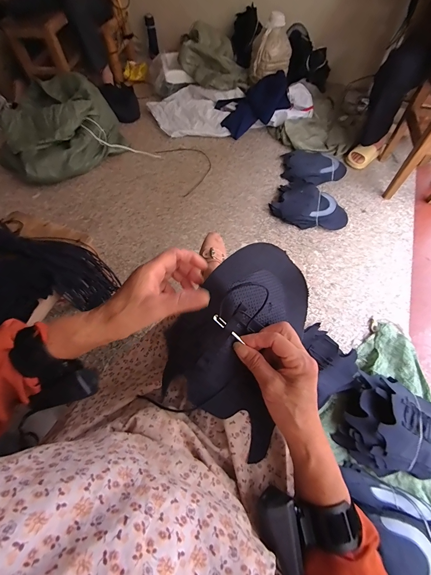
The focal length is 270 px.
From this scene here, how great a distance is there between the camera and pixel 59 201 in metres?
1.150

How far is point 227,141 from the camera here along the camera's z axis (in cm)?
141.5

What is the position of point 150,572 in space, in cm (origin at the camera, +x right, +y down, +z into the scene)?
(-4.1, 18.0, 17.1)

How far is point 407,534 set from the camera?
0.576m

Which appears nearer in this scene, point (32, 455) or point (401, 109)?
point (32, 455)

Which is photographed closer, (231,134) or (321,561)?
(321,561)

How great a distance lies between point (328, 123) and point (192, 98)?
727 millimetres

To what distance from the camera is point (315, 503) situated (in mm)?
264

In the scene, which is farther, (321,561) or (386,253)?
(386,253)

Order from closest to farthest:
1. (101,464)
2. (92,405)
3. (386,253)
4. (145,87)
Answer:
(101,464) < (92,405) < (386,253) < (145,87)

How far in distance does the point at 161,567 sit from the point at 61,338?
0.671 feet

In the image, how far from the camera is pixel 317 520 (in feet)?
0.856

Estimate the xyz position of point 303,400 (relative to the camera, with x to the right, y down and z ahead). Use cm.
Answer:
(9.0, 11.6, 27.6)

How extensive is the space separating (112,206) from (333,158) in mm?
1055

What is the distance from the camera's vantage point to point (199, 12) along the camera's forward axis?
5.469 ft

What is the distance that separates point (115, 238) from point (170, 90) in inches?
39.28

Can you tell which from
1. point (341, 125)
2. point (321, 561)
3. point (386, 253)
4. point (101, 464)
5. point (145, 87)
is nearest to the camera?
point (101, 464)

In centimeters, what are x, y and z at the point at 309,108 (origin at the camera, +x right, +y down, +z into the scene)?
(47.3, -89.9, 135.4)

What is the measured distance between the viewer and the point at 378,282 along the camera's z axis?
99.4 centimetres

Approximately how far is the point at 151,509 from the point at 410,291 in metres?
1.097

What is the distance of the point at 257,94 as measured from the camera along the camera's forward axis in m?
1.355

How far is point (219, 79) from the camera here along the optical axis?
1.378m

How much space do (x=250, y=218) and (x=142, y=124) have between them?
88.0 cm
